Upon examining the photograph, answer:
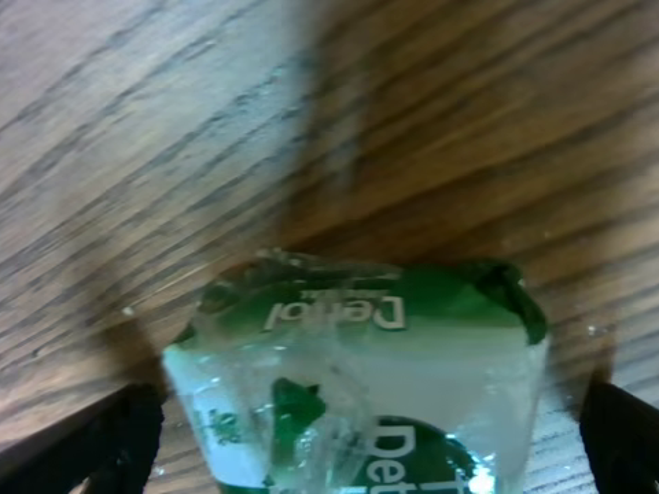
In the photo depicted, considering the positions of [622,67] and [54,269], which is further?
[54,269]

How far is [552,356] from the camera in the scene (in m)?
0.088

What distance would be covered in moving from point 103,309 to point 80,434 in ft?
0.088

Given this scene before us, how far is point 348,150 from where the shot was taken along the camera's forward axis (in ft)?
0.242

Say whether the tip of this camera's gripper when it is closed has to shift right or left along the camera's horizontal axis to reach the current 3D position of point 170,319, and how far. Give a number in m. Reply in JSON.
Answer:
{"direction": "left", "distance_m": 0.040}

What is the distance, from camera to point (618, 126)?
0.221ft

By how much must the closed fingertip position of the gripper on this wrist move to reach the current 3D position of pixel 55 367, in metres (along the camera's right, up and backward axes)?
(-0.068, 0.008, -0.008)

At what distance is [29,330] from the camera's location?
0.098 metres

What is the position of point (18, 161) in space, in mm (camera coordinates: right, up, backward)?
(-54, 15, -81)

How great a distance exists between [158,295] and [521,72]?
0.252 feet

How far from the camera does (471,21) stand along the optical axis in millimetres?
63

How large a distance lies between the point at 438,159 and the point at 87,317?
77mm

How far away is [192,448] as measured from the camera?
0.111 meters

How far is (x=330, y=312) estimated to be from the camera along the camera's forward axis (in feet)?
0.220

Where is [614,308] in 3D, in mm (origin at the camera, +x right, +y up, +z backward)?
(55, -12, -82)

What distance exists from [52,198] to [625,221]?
102 millimetres

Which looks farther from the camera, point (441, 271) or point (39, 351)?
point (39, 351)

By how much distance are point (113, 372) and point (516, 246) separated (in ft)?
0.292

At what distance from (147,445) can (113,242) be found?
43 millimetres

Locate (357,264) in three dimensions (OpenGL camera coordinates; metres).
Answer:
(0.005, -0.003, -0.083)

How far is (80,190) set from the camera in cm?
8.2

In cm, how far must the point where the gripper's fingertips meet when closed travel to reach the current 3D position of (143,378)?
4.9

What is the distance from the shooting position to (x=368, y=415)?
0.061 meters
